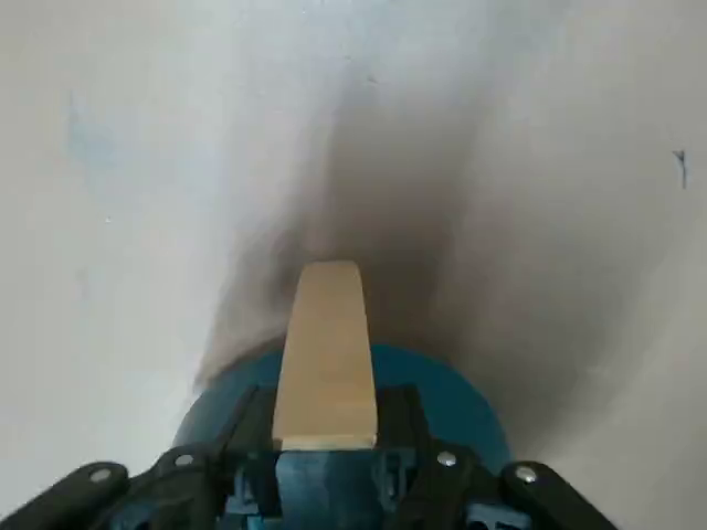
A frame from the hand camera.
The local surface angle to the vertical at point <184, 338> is 90 deg.
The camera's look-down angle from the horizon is 65 deg.
